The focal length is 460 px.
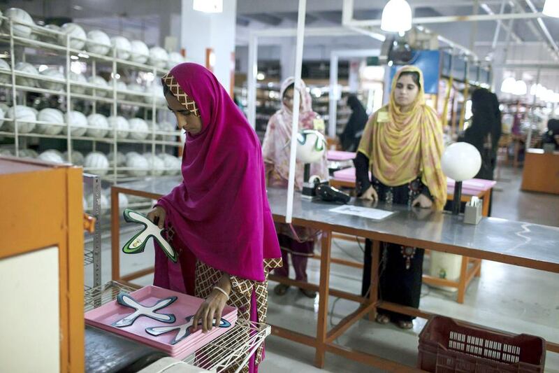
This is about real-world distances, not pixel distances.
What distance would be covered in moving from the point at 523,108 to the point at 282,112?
13.6 m

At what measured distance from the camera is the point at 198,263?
1617 millimetres

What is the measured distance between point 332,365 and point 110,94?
134 inches

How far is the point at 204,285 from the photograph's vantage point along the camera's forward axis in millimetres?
1587

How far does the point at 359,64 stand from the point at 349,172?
10164 millimetres

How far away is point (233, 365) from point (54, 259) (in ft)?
2.76

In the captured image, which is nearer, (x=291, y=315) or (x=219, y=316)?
(x=219, y=316)

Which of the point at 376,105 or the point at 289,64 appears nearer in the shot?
the point at 376,105

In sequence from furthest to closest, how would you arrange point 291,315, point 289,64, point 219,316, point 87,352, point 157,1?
point 289,64 > point 157,1 > point 291,315 > point 219,316 > point 87,352

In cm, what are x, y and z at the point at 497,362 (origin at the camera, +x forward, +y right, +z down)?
(193, 92, 74)

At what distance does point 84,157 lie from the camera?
4.47m

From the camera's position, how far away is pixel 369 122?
9.29 ft

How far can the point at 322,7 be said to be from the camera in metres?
9.09

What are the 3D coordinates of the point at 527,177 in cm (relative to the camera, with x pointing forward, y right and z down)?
(896, 482, -18)

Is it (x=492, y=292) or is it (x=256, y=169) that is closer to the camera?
(x=256, y=169)

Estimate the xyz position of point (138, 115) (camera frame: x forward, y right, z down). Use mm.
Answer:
(5578, -1702, -853)

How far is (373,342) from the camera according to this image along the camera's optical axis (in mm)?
2688

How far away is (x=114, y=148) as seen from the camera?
14.4ft

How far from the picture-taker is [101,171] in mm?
4352

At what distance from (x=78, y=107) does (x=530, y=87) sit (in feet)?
57.4

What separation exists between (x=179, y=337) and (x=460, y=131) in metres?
6.29

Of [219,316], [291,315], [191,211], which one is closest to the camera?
[219,316]

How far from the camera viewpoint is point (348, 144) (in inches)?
258
